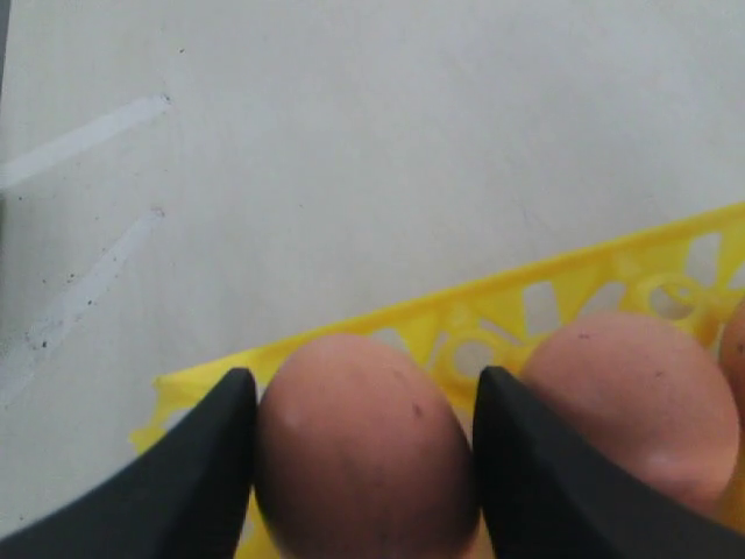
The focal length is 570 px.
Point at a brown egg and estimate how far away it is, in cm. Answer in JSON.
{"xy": [366, 468], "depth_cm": 9.1}
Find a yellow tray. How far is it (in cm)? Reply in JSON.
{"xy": [490, 313], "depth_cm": 19.0}
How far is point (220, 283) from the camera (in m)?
0.233
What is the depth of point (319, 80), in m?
0.282
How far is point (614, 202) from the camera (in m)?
0.204
